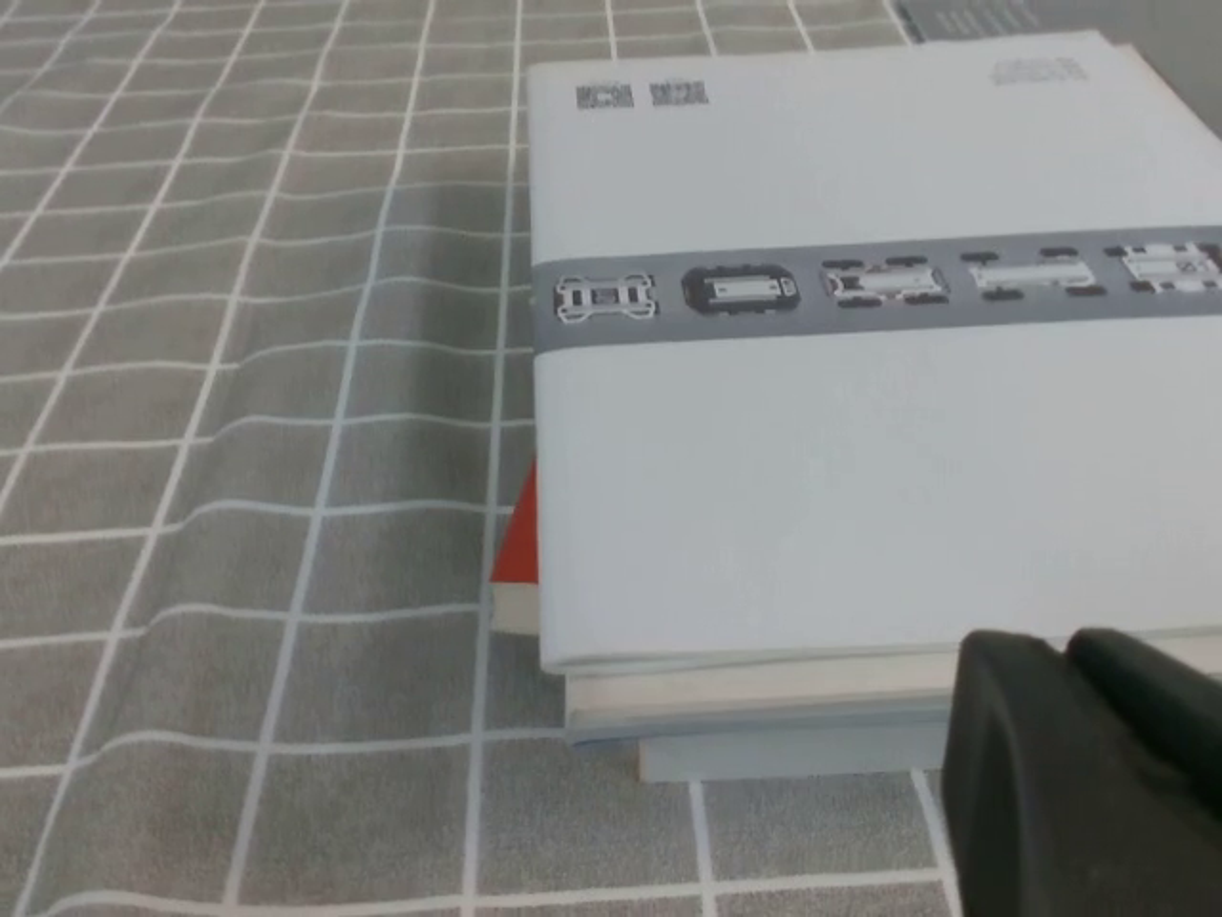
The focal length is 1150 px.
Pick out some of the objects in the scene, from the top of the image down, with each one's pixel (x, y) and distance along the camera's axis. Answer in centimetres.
1. white book: [869, 352], 27.9 cm
2. red book: [514, 577], 25.9 cm
3. white book: [900, 686], 21.1 cm

